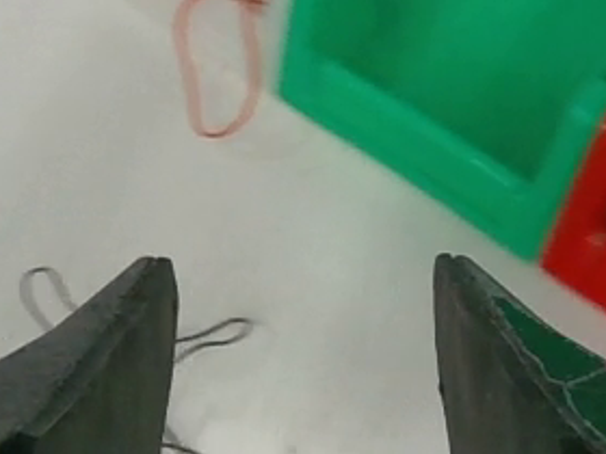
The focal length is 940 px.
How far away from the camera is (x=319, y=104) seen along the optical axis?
0.356 m

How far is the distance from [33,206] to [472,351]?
1.130ft

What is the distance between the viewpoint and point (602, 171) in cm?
28.5

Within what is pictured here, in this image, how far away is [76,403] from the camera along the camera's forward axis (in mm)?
89

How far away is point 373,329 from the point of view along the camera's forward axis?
36.3 cm

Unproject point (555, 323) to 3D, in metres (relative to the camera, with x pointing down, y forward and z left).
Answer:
(0.035, 0.342, -0.092)

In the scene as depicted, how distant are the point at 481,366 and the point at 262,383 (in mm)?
270

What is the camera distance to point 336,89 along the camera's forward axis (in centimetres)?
34.6

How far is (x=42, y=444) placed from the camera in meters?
0.079

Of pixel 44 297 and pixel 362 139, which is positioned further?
pixel 44 297

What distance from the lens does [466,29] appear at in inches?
14.96

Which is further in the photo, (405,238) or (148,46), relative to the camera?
(148,46)

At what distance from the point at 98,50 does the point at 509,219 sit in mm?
219

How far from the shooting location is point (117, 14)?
438mm

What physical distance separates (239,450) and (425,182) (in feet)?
0.415

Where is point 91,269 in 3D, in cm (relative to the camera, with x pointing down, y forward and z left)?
(1.8, 40.7, 9.1)

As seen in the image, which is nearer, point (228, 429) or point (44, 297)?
point (228, 429)

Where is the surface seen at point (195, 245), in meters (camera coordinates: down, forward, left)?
(0.007, 0.395, 0.045)

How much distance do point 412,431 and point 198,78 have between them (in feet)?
0.586

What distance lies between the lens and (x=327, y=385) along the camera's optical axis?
36.3 centimetres
